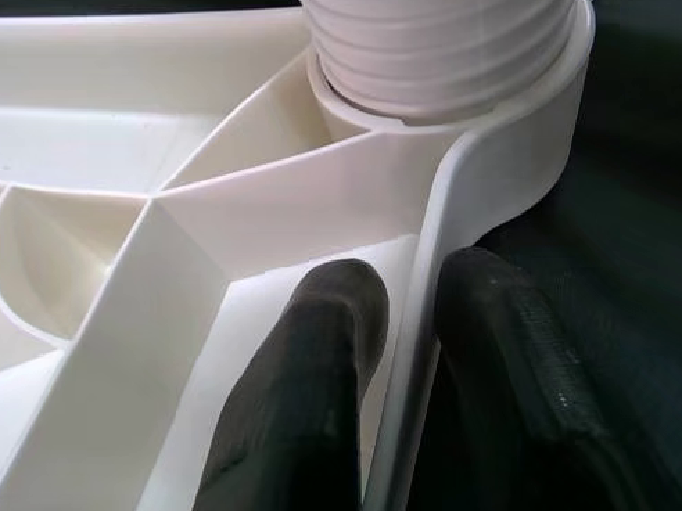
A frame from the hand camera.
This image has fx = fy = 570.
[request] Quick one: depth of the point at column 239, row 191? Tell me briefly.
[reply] The camera is 0.126 meters from the point at column 239, row 191.
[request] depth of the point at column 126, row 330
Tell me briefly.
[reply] Around 0.124 meters.
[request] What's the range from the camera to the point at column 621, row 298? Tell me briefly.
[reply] Around 0.113 meters.
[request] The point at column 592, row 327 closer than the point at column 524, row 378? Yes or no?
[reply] no
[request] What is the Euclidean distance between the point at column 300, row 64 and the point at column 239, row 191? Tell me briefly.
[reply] Around 0.038 meters, point to point.
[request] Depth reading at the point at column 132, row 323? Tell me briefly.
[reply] Maybe 0.125 meters.
